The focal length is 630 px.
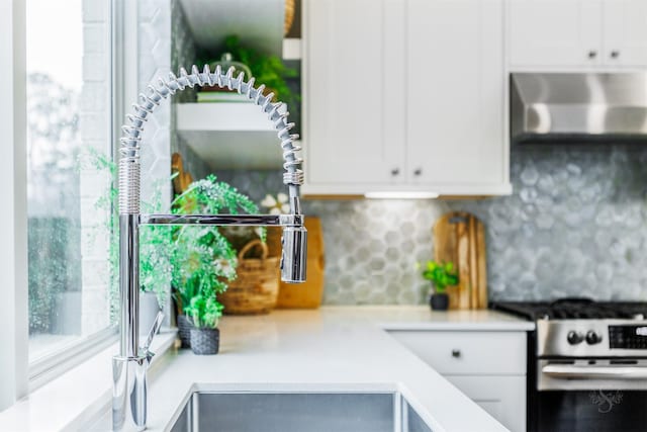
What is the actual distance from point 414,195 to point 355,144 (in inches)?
15.0

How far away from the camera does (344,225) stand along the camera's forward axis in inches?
116

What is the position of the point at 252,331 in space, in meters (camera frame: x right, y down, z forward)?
(-0.25, 0.40, 2.18)

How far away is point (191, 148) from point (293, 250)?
4.87 ft

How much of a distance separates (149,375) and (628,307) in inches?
83.7

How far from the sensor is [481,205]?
9.73 ft

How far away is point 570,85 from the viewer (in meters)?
2.59

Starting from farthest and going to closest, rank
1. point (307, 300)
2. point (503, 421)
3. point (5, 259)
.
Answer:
point (307, 300), point (503, 421), point (5, 259)

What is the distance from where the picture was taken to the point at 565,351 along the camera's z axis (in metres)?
2.34

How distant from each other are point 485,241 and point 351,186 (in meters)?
0.79

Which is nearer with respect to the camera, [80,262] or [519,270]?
[80,262]

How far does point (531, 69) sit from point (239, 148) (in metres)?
1.28

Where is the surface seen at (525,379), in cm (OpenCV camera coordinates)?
(77, 63, 240)

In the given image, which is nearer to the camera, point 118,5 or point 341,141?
point 118,5

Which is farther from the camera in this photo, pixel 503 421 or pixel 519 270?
pixel 519 270

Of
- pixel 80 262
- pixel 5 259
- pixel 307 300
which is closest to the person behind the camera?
pixel 5 259

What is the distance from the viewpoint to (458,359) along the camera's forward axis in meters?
2.42

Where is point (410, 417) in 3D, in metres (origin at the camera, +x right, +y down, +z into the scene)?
(0.18, 0.41, 1.26)

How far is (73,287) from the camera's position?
146 cm

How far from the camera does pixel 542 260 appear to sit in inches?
117

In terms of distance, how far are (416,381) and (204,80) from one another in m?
0.79

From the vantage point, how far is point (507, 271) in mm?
2967

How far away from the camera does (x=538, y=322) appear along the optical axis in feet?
7.75
